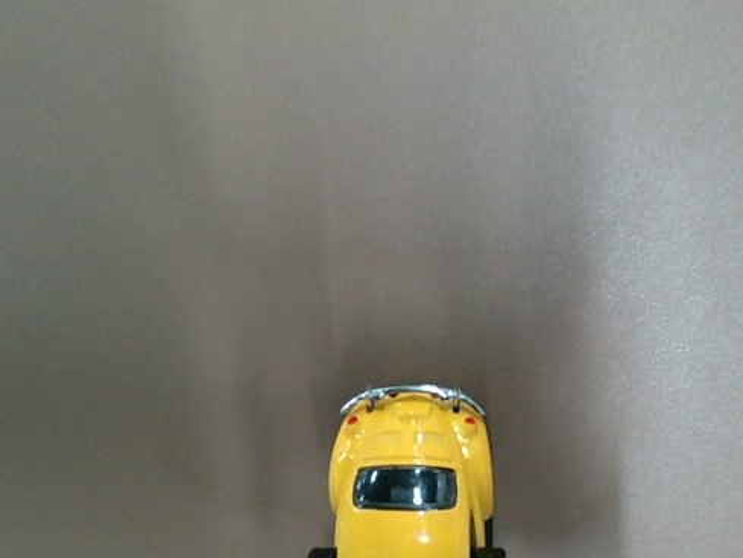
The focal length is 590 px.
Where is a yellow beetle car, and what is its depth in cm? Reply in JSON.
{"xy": [412, 499], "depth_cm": 14.5}
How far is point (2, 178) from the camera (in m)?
0.186
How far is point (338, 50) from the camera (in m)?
0.166
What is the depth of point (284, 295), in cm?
17.7
